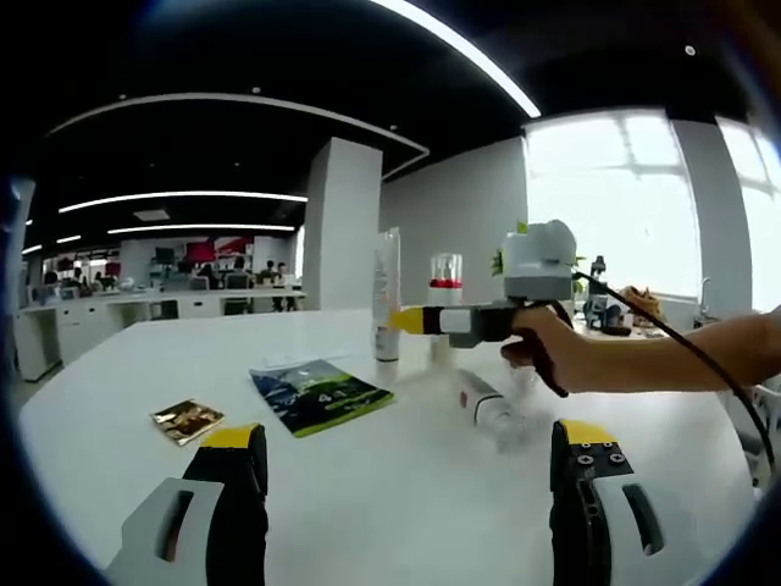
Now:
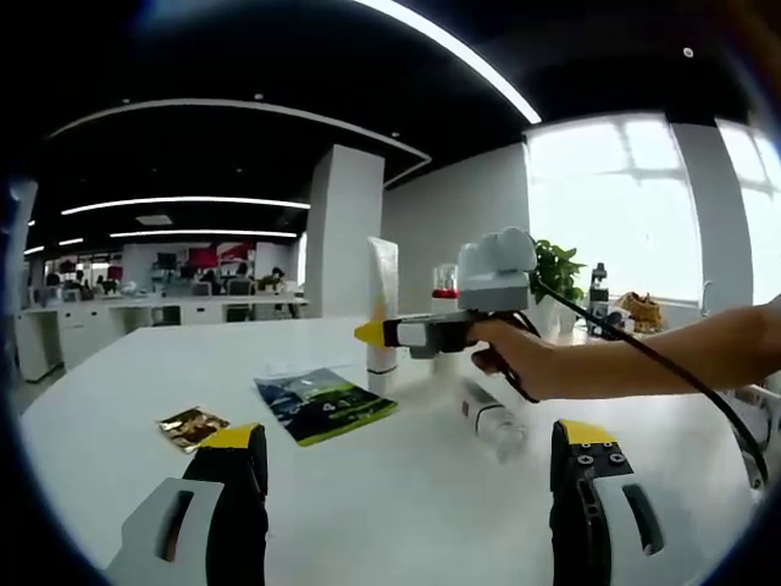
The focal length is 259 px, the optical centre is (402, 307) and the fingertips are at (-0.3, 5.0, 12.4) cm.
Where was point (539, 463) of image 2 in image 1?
[540, 454]
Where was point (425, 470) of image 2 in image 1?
[422, 462]
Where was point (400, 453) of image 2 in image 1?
[397, 444]
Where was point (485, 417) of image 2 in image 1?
[484, 407]
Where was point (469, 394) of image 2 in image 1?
[467, 385]
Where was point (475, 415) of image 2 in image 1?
[474, 406]
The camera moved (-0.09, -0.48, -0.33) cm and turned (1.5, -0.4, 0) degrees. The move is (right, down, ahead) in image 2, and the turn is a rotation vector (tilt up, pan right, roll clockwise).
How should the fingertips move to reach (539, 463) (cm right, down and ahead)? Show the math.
Same point in image 1: (540, 454)
Lens distortion: too large to triangulate
Depth ≈ 16.0 cm
Right of the camera ≈ 11.1 cm
Down from the camera ≈ 12.6 cm
Offset = (right, down, depth) - fingertips = (11.1, 12.6, 16.0) - (-0.3, 5.0, 12.4) = (11.4, 7.6, 3.6) cm
Between the fingers? no
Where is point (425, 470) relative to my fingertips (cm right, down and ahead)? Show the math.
Same point in image 1: (422, 462)
Lens distortion: too large to triangulate
Depth ≈ 16.6 cm
Right of the camera ≈ 1.7 cm
Down from the camera ≈ 12.2 cm
Offset = (right, down, depth) - fingertips = (1.7, 12.2, 16.6) - (-0.3, 5.0, 12.4) = (2.0, 7.2, 4.2) cm
Between the fingers? no
